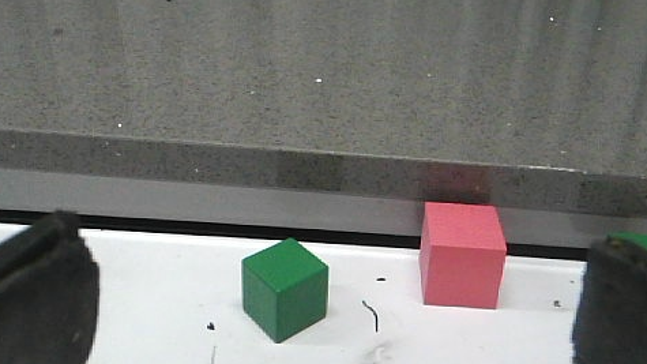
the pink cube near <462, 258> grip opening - 2.7 inches
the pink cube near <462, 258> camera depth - 20.5 inches
